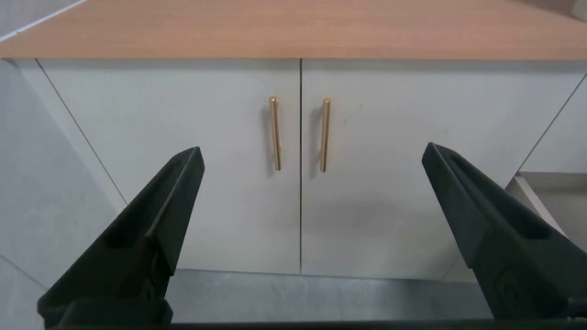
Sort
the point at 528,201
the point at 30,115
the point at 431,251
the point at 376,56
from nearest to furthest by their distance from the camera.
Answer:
the point at 376,56 → the point at 30,115 → the point at 528,201 → the point at 431,251

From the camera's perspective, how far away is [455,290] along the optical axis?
34.80 inches

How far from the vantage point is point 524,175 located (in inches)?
20.54

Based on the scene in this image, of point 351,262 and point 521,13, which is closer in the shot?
point 521,13

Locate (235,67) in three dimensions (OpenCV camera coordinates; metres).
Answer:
(-0.078, -0.136, 0.406)

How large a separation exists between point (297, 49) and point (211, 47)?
10.9 cm

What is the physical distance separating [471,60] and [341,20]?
0.592ft

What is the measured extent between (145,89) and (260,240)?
406mm

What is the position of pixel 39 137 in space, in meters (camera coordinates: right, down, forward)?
(-0.403, -0.048, 0.474)

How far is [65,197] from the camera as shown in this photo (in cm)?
54.1

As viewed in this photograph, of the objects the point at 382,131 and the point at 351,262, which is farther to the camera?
the point at 351,262

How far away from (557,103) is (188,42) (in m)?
0.51

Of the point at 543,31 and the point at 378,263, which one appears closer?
the point at 543,31

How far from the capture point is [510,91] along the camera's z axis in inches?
16.17

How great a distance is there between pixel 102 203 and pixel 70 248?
0.348 ft

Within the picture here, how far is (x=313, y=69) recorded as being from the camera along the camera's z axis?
40.2 cm

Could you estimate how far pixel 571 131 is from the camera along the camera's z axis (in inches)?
17.92

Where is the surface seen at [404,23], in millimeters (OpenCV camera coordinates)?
(156, -205, 423)

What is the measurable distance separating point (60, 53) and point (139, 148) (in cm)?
18.3

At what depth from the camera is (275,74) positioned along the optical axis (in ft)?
1.34

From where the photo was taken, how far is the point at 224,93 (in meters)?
0.43

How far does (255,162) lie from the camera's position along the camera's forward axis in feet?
1.73

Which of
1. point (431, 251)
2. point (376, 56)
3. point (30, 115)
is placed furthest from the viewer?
point (431, 251)
